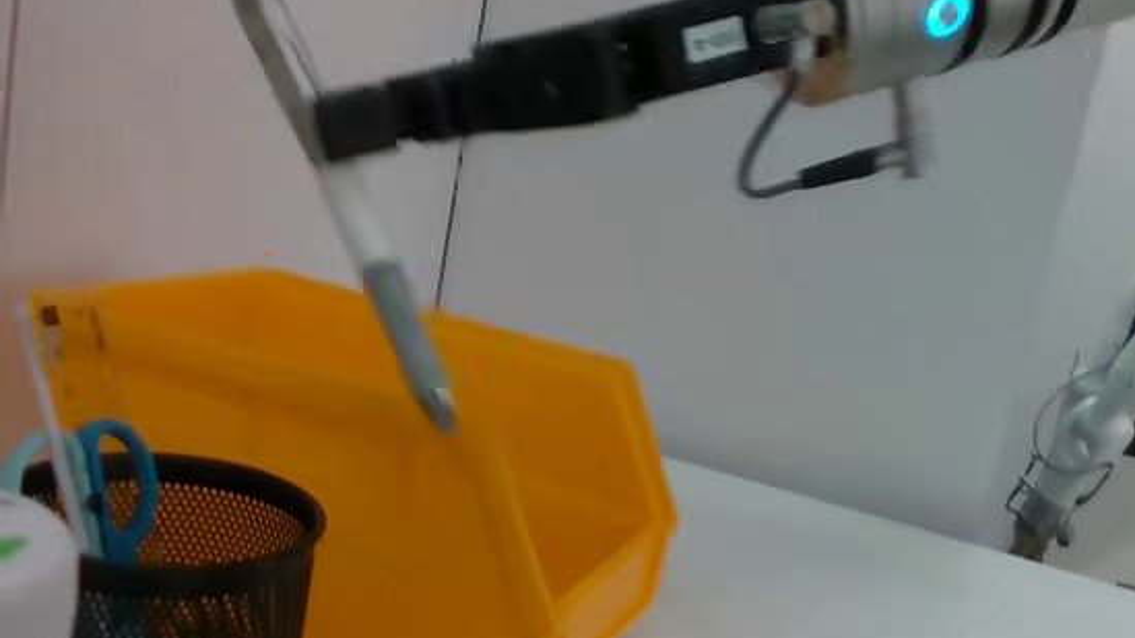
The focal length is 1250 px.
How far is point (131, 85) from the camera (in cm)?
55.1
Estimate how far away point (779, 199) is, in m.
0.816
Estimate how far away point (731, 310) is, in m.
0.836
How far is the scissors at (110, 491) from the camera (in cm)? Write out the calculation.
Real span ≈ 2.2 cm
Edge pixels: (79, 498), (157, 481)
Span in pixels = √((157 - 79)² + (498 - 481)²) = 80 px
Depth = focal length · real span / span in pixels = 1250 · 2.2 / 80 = 34.4 cm
